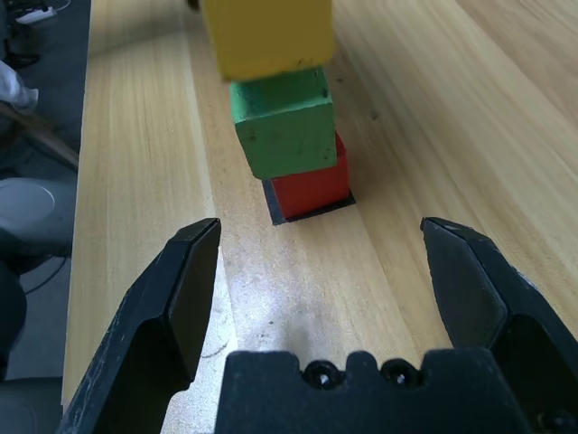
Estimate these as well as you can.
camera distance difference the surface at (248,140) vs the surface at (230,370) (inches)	3.6
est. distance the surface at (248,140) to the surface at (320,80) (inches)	1.5
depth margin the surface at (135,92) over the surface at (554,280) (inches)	4.6
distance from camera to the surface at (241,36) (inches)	4.7
